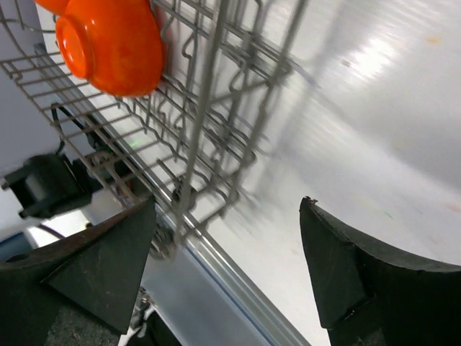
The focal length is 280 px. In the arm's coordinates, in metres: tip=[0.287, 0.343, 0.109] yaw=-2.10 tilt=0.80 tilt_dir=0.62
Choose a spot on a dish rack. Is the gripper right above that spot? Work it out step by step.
Dish rack: at (200, 191)
Where the gripper would land: (317, 145)
Offset right in the image ~ -0.118 m
Offset up in the image ~ -0.092 m
Image right, in the arm's axes = (cos(yaw), sin(yaw)) = (cos(-2.10), sin(-2.10)) = (-0.505, -0.863)
Image up, in the arm's axes = (-sin(yaw), cos(yaw)) = (0.863, -0.505)
Move = offset right * image right + offset up * image up = -0.118 * (-0.505, -0.863) + (-0.092) * (0.863, -0.505) = (-0.020, 0.148) m
Target = tip + move = (0.287, 0.343) + (-0.020, 0.148) = (0.267, 0.491) m
Length of the move = sqrt((-0.020)**2 + 0.148**2) = 0.149 m
Lined up (within 0.02 m)? 0.149 >= 0.02, so no
